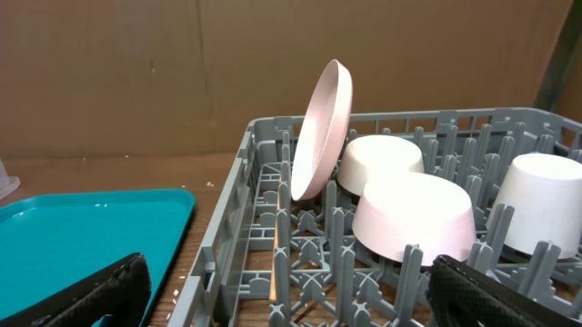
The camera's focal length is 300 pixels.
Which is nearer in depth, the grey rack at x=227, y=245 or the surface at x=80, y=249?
The grey rack at x=227, y=245.

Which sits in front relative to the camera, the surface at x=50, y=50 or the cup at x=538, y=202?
The cup at x=538, y=202.

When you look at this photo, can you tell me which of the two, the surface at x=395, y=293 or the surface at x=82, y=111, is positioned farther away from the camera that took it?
The surface at x=82, y=111.

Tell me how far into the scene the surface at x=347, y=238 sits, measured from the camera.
32.1 centimeters.

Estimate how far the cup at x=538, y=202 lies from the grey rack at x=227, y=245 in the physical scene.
29.0 centimeters.

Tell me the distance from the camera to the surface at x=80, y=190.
50.5 centimeters.

